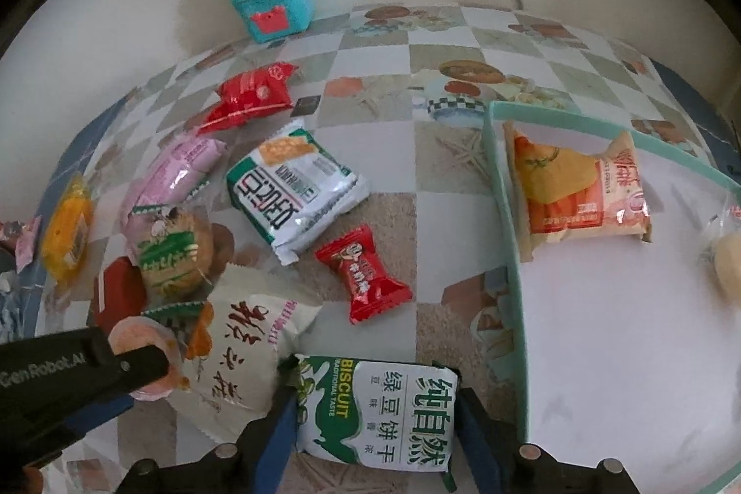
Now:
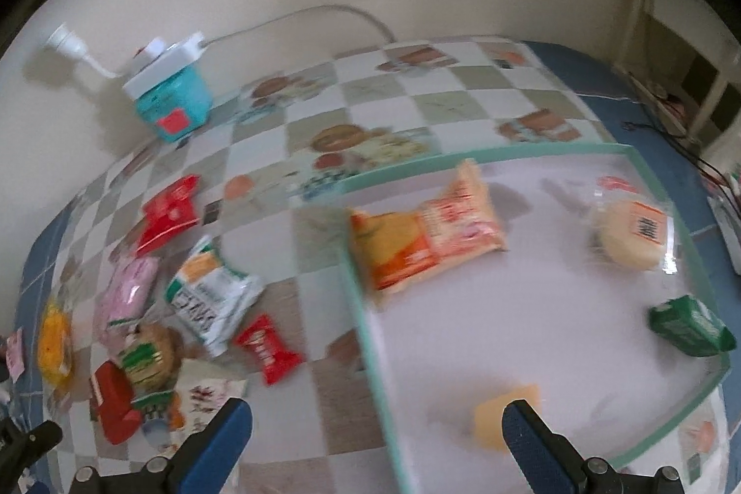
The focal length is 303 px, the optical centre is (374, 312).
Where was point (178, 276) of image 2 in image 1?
[250, 156]
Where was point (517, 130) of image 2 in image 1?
[649, 131]
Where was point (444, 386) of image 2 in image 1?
[574, 374]
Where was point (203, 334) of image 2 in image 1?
[272, 231]
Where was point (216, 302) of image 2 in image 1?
[302, 193]
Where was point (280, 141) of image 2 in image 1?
[402, 57]
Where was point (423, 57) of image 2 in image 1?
[556, 32]
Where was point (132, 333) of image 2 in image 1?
[163, 218]
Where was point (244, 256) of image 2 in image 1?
[346, 155]
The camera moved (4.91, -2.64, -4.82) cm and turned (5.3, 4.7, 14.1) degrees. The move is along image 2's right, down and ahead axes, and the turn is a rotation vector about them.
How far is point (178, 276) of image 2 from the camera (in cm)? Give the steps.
In image 1: (250, 156)
Lens distortion: too large to triangulate
Estimated depth ≈ 19.0 cm
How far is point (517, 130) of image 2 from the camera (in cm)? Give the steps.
In image 1: (649, 131)
Lens distortion: too large to triangulate
Estimated depth ≈ 22.5 cm
